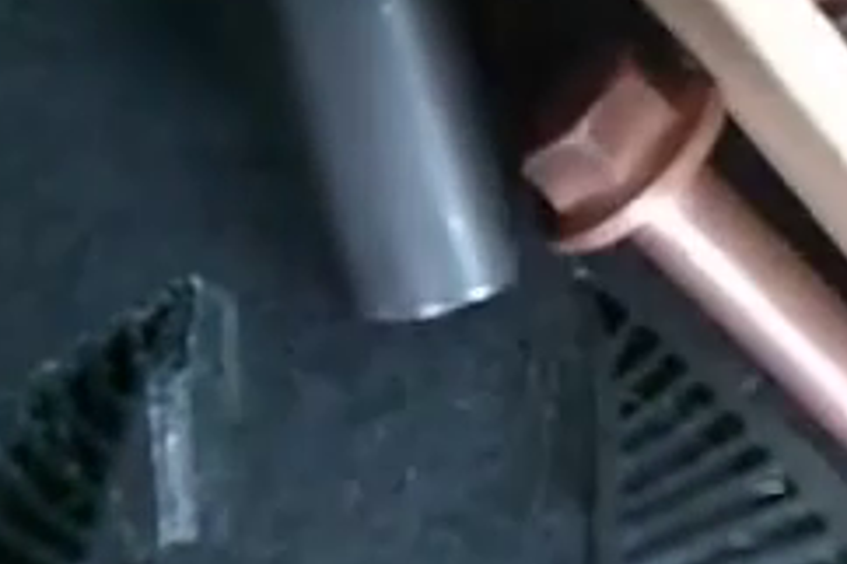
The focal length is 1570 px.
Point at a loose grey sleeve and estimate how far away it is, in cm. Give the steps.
Pixel: (386, 106)
Opposite edges: (308, 142), (473, 97)
Span in the image = √((473 - 308)² + (142 - 97)²) = 171 px
True span ≈ 1.5 cm
Distance = focal length · true span / span in the image = 1570 · 1.5 / 171 = 13.8 cm
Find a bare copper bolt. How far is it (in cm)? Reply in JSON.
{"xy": [813, 390], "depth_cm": 15.3}
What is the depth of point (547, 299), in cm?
15.8
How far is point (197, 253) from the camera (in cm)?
15.4
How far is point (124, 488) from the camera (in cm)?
10.9
